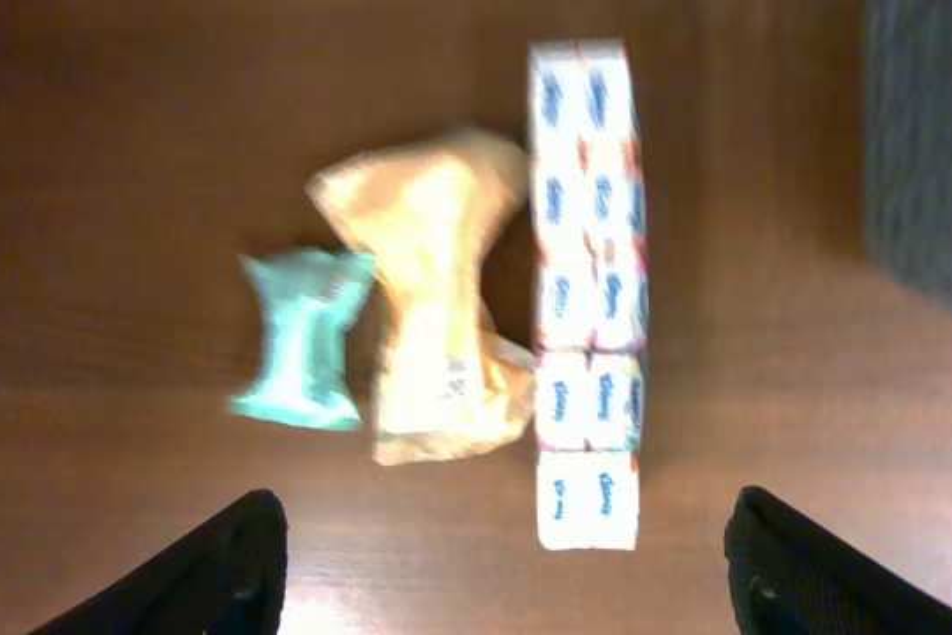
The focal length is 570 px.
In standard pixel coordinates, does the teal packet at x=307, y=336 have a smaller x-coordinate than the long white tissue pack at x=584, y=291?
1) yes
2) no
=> 1)
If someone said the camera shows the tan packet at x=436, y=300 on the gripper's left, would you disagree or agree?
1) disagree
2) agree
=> 2)
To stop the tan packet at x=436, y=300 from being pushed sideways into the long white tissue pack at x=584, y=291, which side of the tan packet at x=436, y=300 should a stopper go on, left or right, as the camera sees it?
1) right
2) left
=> 1)
